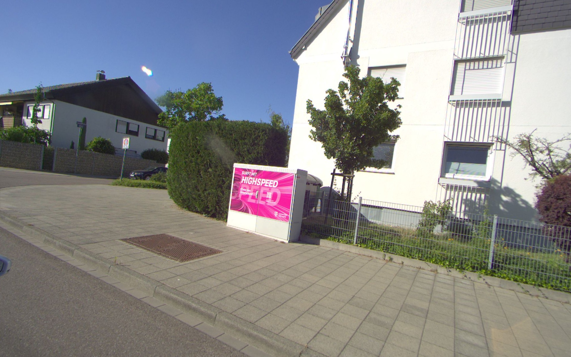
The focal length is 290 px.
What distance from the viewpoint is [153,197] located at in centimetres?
1242

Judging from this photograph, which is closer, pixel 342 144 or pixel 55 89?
pixel 342 144

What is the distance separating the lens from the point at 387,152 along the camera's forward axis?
13301mm

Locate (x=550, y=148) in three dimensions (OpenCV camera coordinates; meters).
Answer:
(6.84, -0.93, 7.61)

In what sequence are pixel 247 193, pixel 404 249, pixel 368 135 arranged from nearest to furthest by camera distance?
pixel 404 249 → pixel 247 193 → pixel 368 135

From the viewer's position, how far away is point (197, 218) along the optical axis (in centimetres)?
841

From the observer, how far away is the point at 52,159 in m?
22.1

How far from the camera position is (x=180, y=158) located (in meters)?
9.10

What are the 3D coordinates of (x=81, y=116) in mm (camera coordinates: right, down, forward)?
(-19087, -6289, 27246)

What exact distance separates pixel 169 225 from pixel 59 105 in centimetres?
2637

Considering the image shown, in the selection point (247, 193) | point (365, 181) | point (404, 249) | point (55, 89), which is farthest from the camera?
point (55, 89)

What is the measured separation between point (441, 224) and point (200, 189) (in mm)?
6273

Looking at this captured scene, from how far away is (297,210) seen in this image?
22.4 ft

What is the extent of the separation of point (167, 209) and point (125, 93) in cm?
2683

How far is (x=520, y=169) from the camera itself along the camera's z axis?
9.31 metres

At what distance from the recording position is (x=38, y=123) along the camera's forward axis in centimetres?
2265

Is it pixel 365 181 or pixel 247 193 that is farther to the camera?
pixel 365 181

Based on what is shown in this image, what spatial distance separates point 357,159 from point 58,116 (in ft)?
94.0

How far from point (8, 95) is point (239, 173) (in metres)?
38.8

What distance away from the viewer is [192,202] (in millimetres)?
8856

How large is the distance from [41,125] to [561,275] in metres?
35.2

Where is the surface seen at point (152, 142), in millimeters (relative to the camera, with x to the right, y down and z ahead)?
(-15496, -4942, 33826)

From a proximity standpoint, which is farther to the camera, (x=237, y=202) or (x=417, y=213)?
(x=417, y=213)
